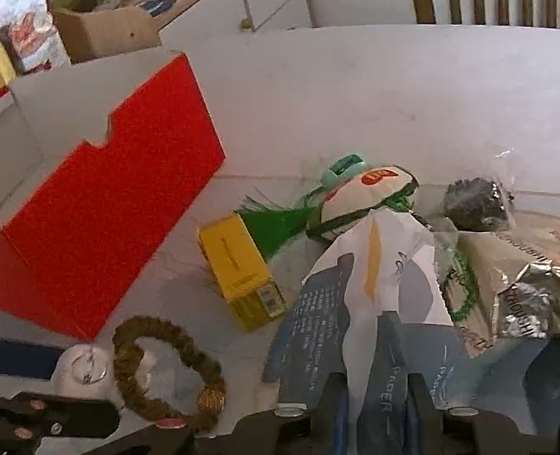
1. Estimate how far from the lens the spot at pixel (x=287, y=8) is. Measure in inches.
47 in from the camera.
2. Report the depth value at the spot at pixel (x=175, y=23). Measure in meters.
Looks like 0.85 m.
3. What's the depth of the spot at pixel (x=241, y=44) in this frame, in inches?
27 in.
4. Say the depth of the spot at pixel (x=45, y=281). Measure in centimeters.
It's about 32 cm away.
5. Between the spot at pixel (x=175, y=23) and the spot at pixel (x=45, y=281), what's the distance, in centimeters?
Approximately 65 cm.
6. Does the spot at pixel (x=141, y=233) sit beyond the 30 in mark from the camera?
No
